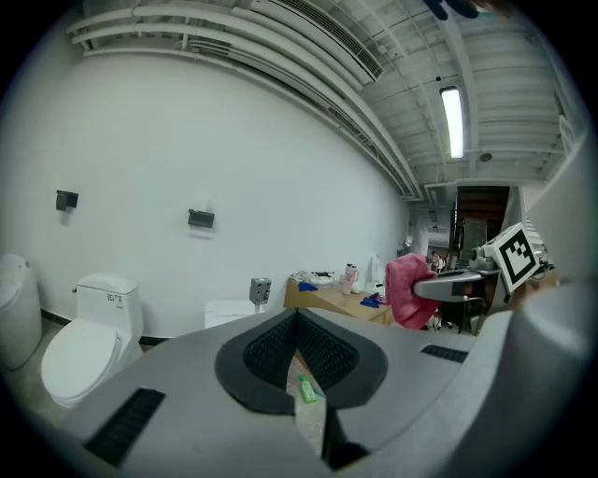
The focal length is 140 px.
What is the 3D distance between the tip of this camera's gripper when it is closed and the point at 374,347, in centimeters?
6.6

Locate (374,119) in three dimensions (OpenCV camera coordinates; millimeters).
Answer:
(876, -1378, 1186)

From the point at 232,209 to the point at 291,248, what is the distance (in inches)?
24.22

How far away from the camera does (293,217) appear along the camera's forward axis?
128.4 cm

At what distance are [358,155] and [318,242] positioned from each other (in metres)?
1.48

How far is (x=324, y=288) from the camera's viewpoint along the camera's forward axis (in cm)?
122.4

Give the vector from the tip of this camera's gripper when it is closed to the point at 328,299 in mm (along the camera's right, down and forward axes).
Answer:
(218, 372, 844)

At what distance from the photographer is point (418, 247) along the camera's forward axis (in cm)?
352.4

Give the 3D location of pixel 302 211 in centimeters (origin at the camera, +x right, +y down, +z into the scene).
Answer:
(5.1, -27.6, 133.2)

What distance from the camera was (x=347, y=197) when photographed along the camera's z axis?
168.8 centimetres

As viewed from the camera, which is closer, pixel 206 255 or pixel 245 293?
pixel 206 255

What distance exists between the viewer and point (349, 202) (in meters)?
1.73

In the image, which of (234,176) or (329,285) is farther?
(329,285)

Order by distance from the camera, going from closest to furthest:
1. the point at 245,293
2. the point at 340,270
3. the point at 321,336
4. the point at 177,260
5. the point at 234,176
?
the point at 321,336
the point at 177,260
the point at 234,176
the point at 245,293
the point at 340,270

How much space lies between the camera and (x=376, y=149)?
1.83 m

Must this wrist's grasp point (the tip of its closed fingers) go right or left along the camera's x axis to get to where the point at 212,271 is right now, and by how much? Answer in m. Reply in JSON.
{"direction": "left", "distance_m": 0.629}

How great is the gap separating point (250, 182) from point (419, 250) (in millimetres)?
4830

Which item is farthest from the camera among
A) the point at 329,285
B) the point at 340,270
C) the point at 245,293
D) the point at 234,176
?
the point at 340,270

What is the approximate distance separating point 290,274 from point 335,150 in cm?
153.8

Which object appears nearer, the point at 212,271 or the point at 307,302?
the point at 212,271

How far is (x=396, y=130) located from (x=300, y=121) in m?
1.58

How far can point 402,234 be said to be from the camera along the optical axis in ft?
10.01

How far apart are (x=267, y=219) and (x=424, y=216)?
185.55 inches

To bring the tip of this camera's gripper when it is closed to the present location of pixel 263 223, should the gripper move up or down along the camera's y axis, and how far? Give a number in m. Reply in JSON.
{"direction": "up", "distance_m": 0.189}

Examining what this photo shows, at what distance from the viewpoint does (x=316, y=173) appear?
1.38 meters

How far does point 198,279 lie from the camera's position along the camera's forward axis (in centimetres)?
88.3

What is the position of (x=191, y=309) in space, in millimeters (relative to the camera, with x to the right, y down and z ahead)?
(-795, 524, 852)
